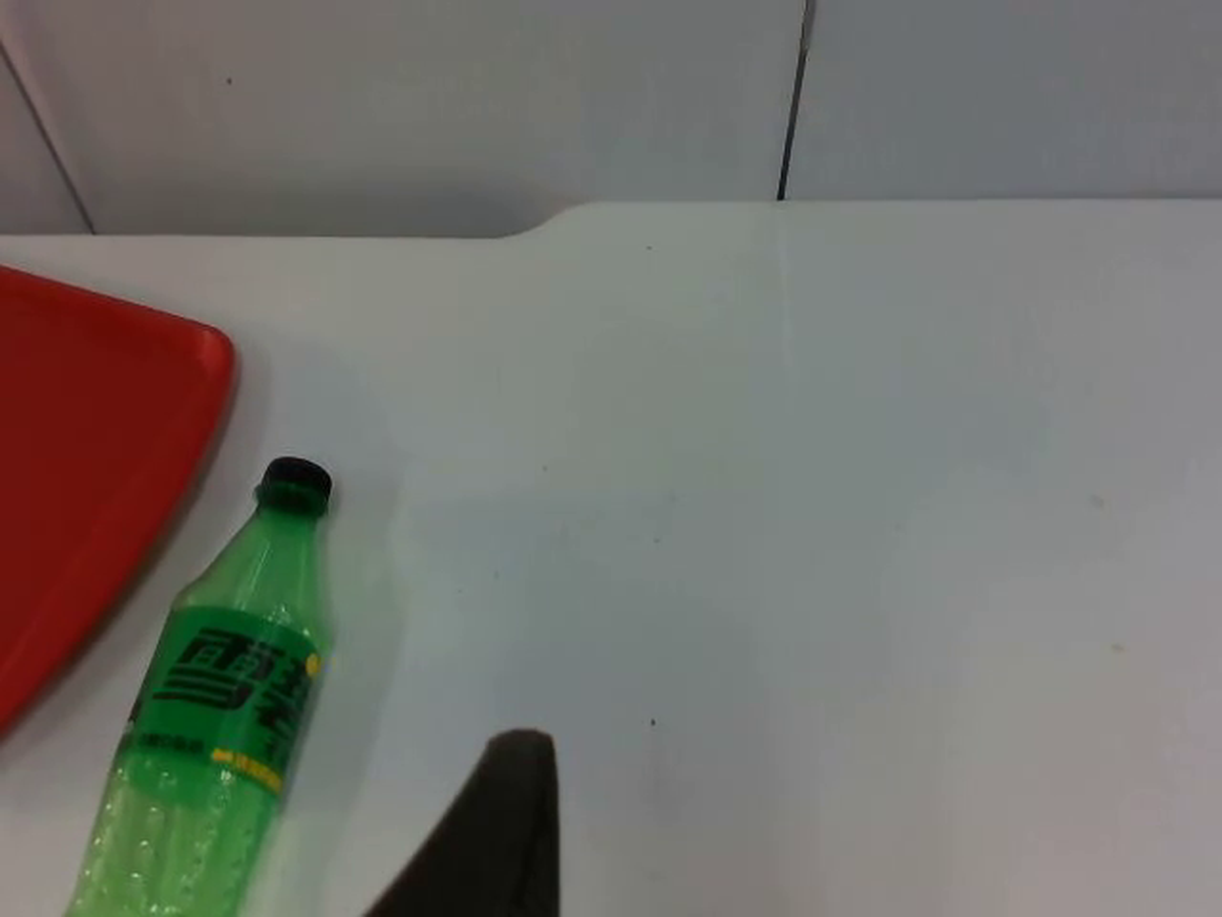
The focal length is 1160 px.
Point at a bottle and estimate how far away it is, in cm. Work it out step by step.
Location: (210, 736)
Opposite edges: (146, 676), (301, 724)
Size in pixels = √((301 - 146)² + (724 - 676)²) = 162 px
True size ≈ 6.0 cm
Distance from the camera = focal length · true size / size in pixels = 1160 · 6.0 / 162 = 43.0 cm
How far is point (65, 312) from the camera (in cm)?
60.2
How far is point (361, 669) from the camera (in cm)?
50.1
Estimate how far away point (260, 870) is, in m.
0.455
